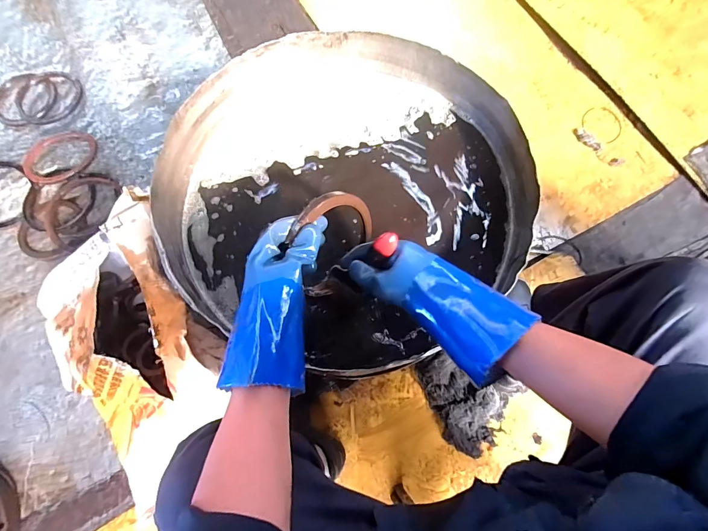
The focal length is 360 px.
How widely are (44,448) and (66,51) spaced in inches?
38.74

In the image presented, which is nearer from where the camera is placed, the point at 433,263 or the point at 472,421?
the point at 433,263

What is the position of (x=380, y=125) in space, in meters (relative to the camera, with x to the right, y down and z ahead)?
(0.049, -0.255, 0.647)

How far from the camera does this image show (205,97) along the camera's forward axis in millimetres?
555

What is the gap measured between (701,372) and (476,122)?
50.7cm

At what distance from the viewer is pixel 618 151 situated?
3.136 feet

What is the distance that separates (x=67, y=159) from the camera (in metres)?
0.855

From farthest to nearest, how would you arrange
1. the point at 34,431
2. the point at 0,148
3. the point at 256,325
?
the point at 0,148, the point at 34,431, the point at 256,325

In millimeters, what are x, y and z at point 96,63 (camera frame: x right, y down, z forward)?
(-681, -533, 939)

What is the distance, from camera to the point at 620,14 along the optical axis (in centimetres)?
107.0

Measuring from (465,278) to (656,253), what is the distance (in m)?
0.788

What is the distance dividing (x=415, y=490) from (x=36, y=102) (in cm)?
129.9

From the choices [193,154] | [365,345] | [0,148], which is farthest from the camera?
[0,148]

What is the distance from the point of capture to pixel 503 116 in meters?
0.590

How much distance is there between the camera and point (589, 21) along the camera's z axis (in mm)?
1081

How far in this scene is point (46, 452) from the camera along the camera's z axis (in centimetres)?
68.6

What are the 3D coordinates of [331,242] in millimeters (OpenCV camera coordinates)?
(-35, -37, 562)

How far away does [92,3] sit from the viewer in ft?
3.279

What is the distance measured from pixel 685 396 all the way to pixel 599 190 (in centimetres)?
83.5

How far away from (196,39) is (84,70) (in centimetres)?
29.8

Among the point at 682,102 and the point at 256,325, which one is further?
the point at 682,102

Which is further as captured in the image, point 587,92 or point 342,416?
point 587,92

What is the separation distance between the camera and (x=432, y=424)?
76.8 centimetres
